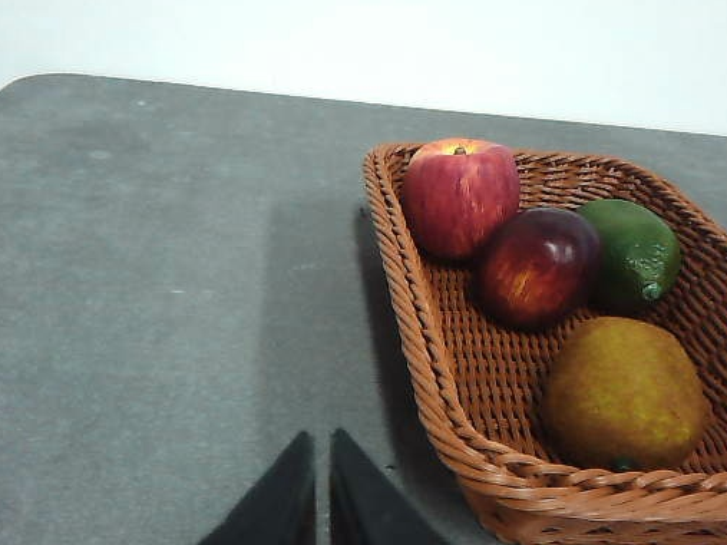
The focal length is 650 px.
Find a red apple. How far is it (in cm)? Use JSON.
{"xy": [461, 185], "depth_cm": 36.6}
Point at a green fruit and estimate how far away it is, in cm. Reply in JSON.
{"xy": [638, 267], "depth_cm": 34.3}
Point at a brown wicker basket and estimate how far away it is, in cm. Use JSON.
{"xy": [476, 370], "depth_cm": 32.3}
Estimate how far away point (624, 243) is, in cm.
34.9
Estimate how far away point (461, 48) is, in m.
0.687
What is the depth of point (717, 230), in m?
0.358
